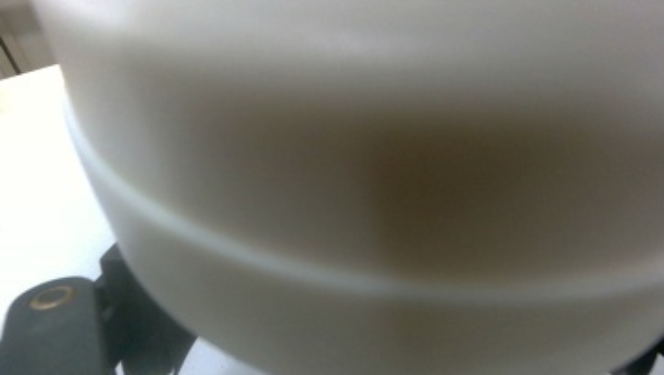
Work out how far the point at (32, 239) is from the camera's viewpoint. About 16.0 centimeters from the camera.
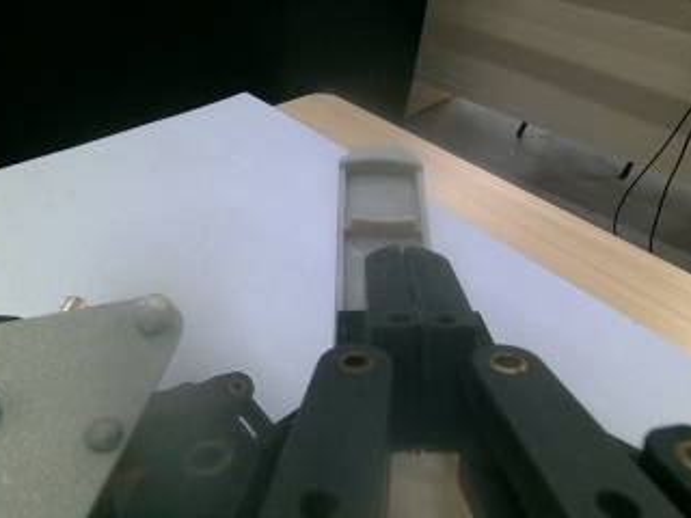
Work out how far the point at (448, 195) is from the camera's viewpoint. About 39.2 centimeters from the camera.
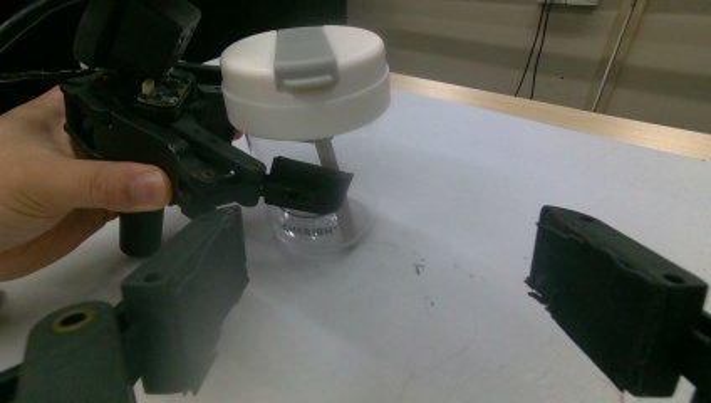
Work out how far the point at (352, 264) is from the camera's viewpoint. About 21.6 centimeters from the camera.
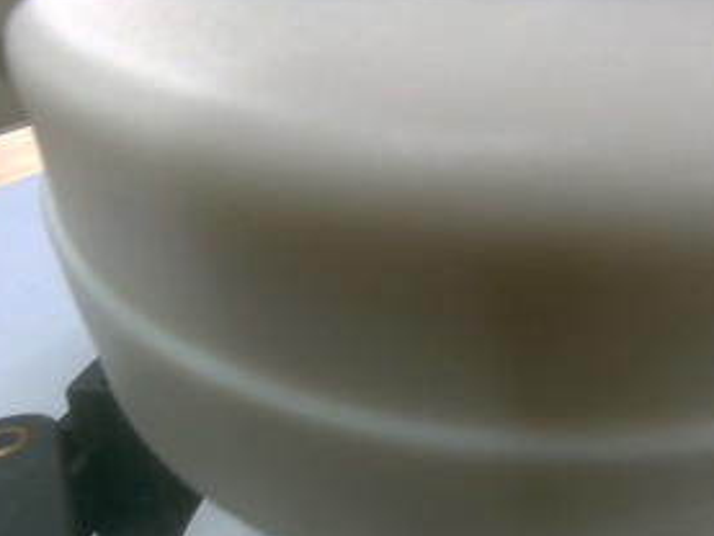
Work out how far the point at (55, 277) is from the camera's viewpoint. About 20.3 centimeters from the camera.
